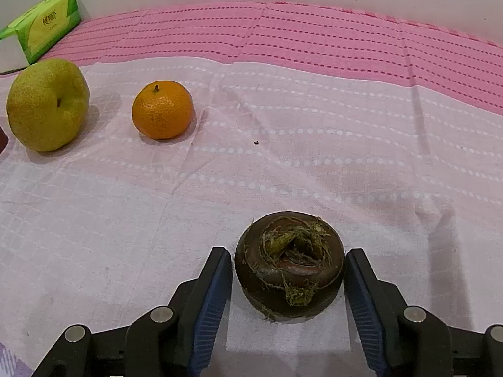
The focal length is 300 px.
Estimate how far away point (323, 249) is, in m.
0.109
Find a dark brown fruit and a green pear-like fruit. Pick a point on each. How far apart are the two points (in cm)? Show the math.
Dark brown fruit: at (289, 254), depth ~ 10.9 cm
Green pear-like fruit: at (47, 107), depth ~ 14.0 cm
Difference in the image plane ~ 16.7 cm
Depth difference = 14.0 - 10.9 = 3.1 cm
Total distance = sqrt(difference in the image plane**2 + depth difference**2) = sqrt(16.7**2 + 3.1**2) = 17.0 cm
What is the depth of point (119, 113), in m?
0.195
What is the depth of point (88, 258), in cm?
12.5
